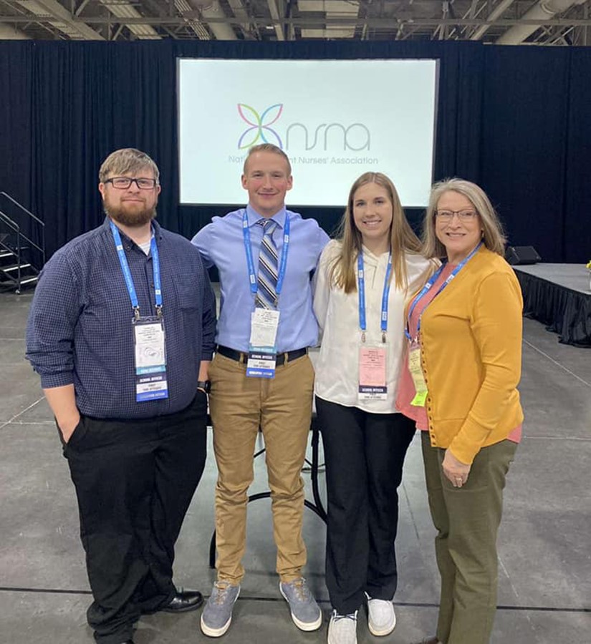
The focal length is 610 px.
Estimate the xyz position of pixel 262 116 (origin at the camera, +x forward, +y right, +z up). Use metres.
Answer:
(8.62, -0.47, 2.91)

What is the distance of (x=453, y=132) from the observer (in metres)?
9.59

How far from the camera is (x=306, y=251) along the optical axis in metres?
1.86

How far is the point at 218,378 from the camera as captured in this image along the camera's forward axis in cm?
185

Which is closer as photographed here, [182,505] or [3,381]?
[182,505]

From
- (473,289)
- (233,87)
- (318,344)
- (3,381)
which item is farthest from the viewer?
(233,87)

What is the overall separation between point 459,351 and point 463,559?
0.53 m

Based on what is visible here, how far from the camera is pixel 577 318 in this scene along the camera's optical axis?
240 inches

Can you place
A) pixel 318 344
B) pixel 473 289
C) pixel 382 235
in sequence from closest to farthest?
1. pixel 473 289
2. pixel 382 235
3. pixel 318 344

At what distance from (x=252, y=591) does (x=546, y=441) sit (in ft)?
7.25

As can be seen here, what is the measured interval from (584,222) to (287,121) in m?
5.25

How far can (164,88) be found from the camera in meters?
9.64

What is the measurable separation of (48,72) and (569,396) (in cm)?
924

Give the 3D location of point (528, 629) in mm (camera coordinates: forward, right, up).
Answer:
(1912, 729, -964)

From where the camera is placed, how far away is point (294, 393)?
1.84 m

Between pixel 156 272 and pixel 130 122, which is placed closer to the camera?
pixel 156 272

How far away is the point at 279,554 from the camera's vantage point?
6.45 feet

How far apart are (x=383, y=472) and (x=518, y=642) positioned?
689 mm

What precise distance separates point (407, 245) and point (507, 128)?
30.1 ft

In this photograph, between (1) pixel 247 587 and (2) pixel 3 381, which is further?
(2) pixel 3 381

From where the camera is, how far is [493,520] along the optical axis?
1497mm

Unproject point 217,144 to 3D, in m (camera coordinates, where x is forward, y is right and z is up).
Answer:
(8.73, -1.12, 2.55)

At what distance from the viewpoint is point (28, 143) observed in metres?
10.2
